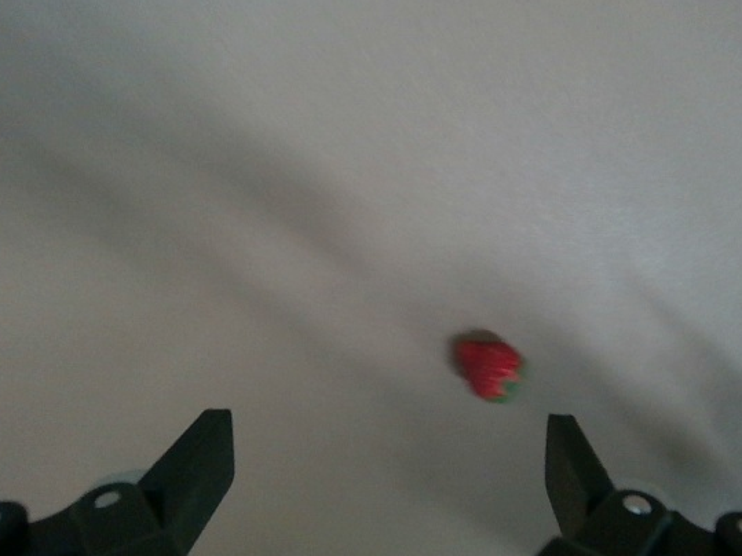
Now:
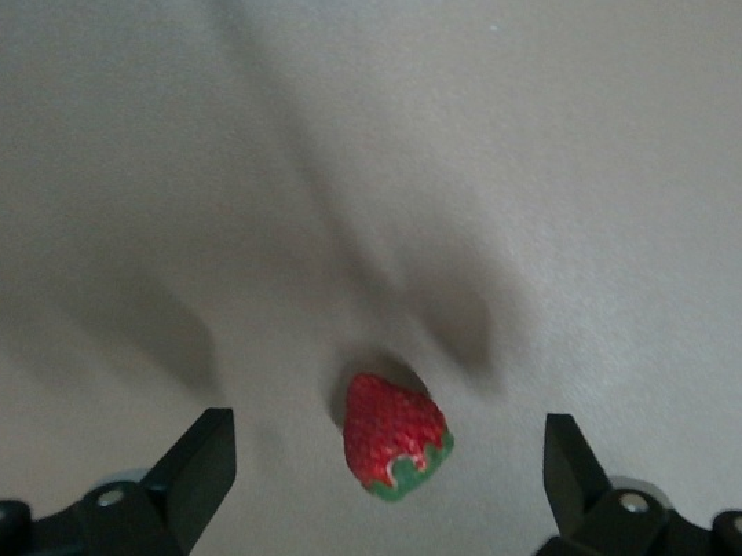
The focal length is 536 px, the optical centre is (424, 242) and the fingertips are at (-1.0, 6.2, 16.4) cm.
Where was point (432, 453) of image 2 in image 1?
[518, 371]
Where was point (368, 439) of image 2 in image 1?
[478, 375]
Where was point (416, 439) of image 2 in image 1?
[506, 367]
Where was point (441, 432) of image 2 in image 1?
[519, 359]
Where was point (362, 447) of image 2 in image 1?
[476, 380]
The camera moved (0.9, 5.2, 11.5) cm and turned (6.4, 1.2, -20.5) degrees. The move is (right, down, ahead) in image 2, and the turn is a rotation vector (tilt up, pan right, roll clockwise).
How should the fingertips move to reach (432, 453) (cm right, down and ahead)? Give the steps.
Match in image 1: (518, 371)
Lens distortion: small
Corrected for the turn = (518, 371) rotated by (-6.4, -1.2, 20.5) degrees = (446, 459)
Parallax in x = 446 - 432 = 14 px
Pixels from centre = 446 - 424 = 22 px
Depth = (focal length × move right - pixels from centre × move ahead) / parallax = (536 × 0.9 - 22 × 11.5) / 14 = (482.4 - 253) / 14 = 229.4 / 14 = 16.4 cm
Right of the camera = (x - centre x) × depth / focal length = (432 - 424) × 16.4 / 536 = 0.2 cm
Down from the camera = (y - centre y) × depth / focal length = (453 - 242) × 16.4 / 536 = 6.5 cm
Offset = (right, down, depth) - fingertips = (0.2, 6.5, 16.4) - (-1.0, 6.2, 16.4) = (1.2, 0.3, 0.0) cm
Would closing now pinch that exact spot? yes
